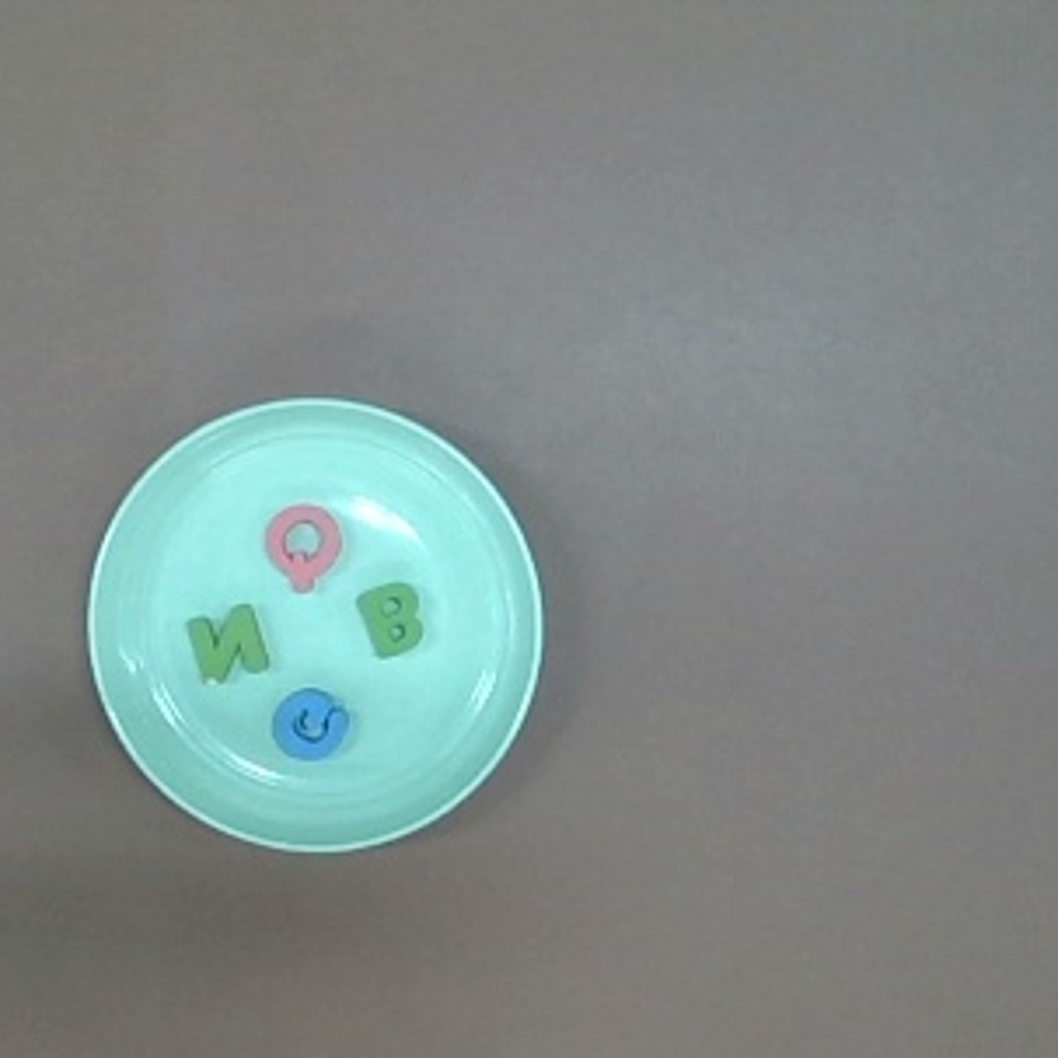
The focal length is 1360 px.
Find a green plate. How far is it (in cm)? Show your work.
Location: (312, 619)
Opposite edges: (314, 399), (314, 850)
Apparent span = 850 - 399 = 451 px
Real span ≈ 19.8 cm
Distance = focal length · real span / apparent span = 1360 · 19.8 / 451 = 59.7 cm
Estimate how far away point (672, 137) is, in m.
0.58
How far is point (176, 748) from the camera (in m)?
0.61
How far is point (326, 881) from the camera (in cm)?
62.8
